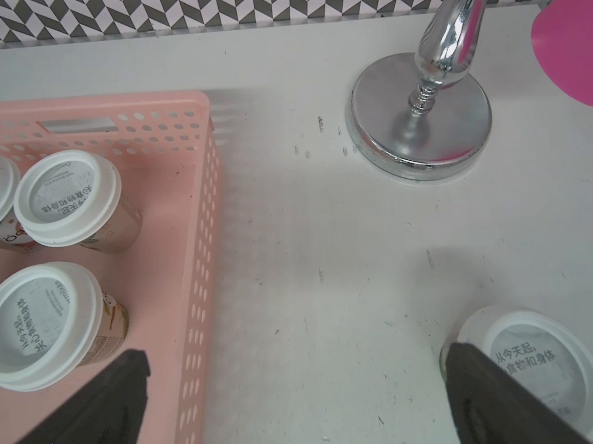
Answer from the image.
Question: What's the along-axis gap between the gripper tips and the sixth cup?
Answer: 53 millimeters

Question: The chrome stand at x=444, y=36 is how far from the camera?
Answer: 256 millimeters

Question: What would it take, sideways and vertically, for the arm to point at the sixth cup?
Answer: 154 millimeters right, then 84 millimeters down

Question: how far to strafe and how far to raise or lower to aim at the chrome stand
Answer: 135 millimeters right, then 75 millimeters up

